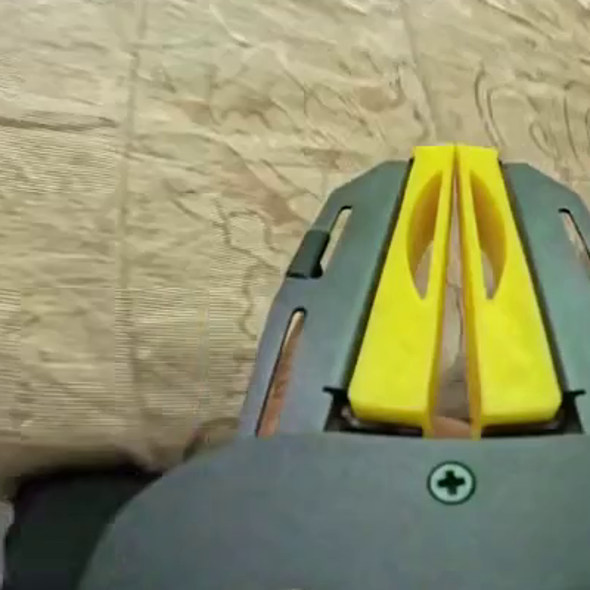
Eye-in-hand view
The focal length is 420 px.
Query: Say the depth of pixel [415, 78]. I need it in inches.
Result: 16 in.
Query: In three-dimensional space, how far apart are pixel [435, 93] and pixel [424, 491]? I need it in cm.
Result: 46 cm.
